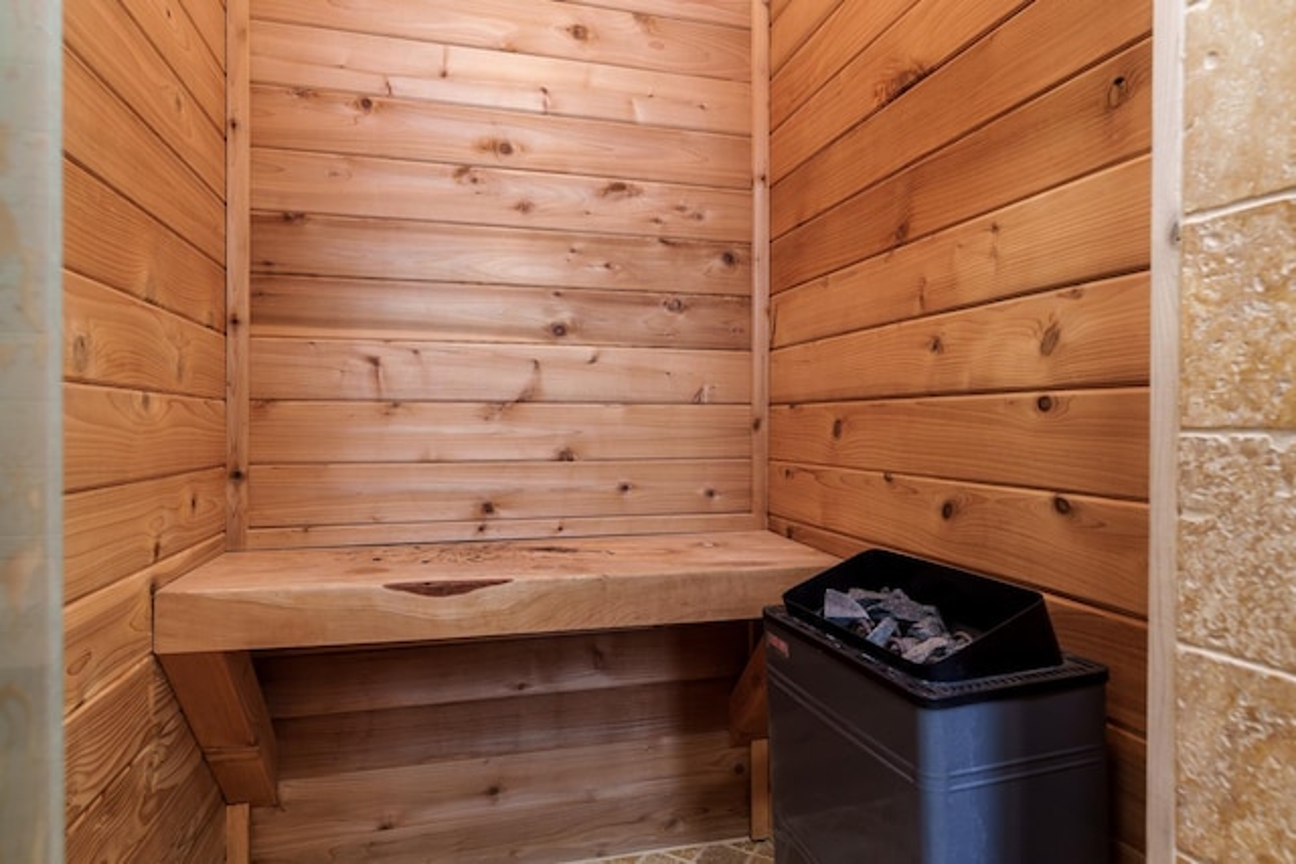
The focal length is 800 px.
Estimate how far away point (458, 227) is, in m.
1.70
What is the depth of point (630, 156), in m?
1.80
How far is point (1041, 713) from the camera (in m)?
0.94
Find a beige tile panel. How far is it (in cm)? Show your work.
Position in the image: (1238, 547)
Opposite edges: (1234, 436), (1246, 658)
Size in pixels = √((1246 − 1234)² + (658 − 436)²) = 222 px
True size ≈ 20.0 cm
Depth = focal length × true size / size in pixels = 800 × 20.0 / 222 = 72.1 cm
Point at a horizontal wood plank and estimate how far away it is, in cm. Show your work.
Position in the image: (476, 587)
Opposite edges: (154, 618), (829, 563)
Size in pixels = √((829 − 154)² + (618 − 563)²) = 677 px
True size ≈ 117.1 cm
Depth = focal length × true size / size in pixels = 800 × 117.1 / 677 = 138.4 cm
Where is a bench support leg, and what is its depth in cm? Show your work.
Position in the image: (227, 721)
Opposite edges: (197, 654), (264, 804)
Size in pixels = √((264 − 197)² + (804 − 654)²) = 164 px
True size ≈ 29.4 cm
Depth = focal length × true size / size in pixels = 800 × 29.4 / 164 = 143.4 cm
